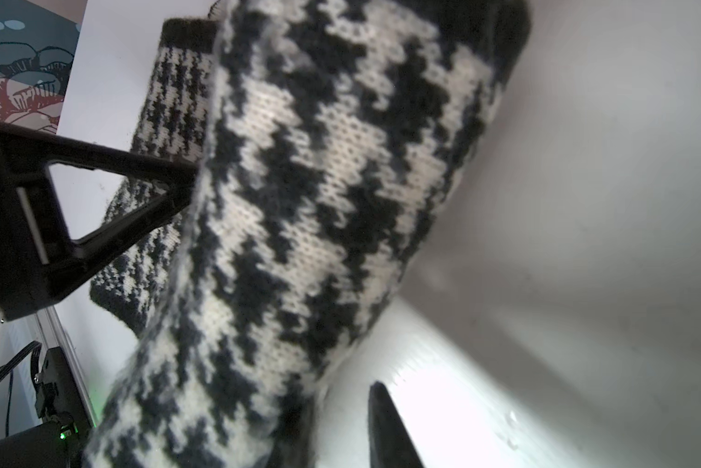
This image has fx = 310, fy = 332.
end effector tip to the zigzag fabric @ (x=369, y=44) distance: 90 millimetres.
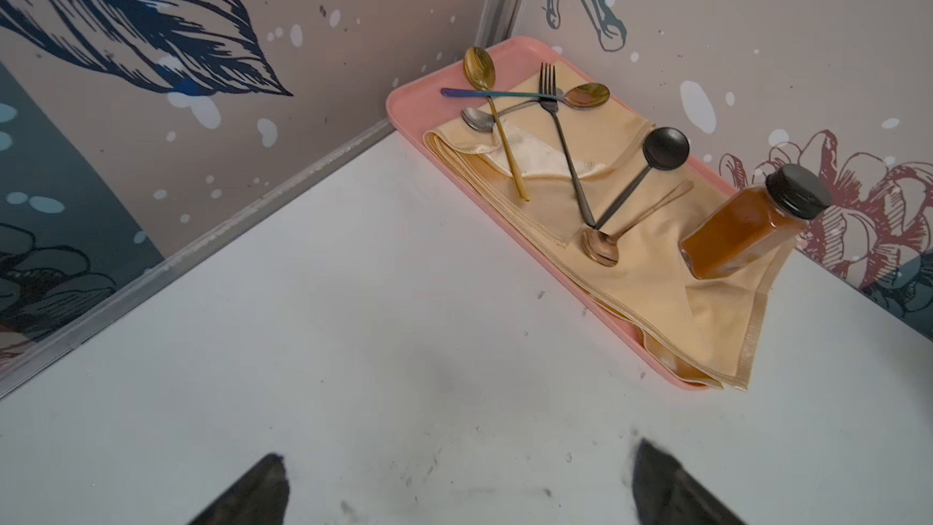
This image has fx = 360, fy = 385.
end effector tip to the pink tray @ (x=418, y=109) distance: 348 millimetres.
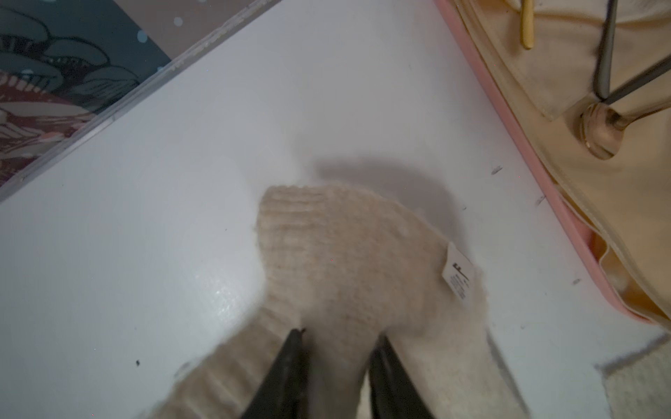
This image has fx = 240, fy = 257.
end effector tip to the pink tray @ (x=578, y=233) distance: 192 millimetres.
